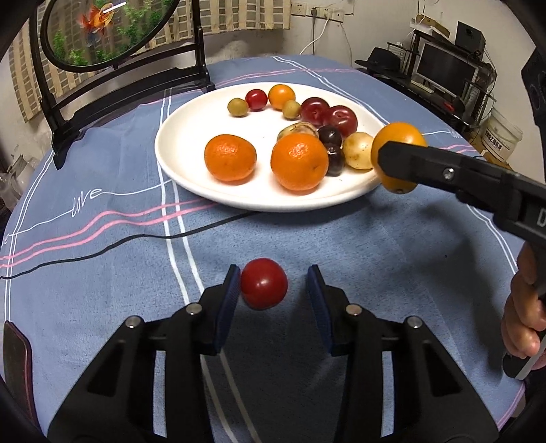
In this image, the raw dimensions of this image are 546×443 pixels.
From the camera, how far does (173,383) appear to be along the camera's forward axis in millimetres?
39

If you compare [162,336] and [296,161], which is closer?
[162,336]

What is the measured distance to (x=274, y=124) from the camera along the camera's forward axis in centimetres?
24.6

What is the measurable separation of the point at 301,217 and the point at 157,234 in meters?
0.117

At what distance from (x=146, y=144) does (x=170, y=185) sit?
10.1 centimetres

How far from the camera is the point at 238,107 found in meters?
0.243

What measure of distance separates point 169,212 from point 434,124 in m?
0.456

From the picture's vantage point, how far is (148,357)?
0.177 feet

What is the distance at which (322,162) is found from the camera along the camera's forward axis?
0.501 feet

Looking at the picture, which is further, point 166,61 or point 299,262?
point 166,61

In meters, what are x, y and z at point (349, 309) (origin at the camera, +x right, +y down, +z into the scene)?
(0.030, 0.037, 0.073)

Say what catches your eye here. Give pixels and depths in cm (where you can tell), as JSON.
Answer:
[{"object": "small red tomato", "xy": [263, 284], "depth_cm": 11.7}, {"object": "dark phone", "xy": [15, 358]}, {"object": "black cable", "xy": [102, 250]}]

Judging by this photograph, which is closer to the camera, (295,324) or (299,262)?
(295,324)

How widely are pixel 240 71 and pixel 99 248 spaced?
1.480 feet

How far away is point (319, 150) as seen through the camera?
0.489 ft

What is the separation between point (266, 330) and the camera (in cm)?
11.6

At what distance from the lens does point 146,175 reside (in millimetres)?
197

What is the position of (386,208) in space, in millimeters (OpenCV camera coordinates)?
(103, -7, 172)
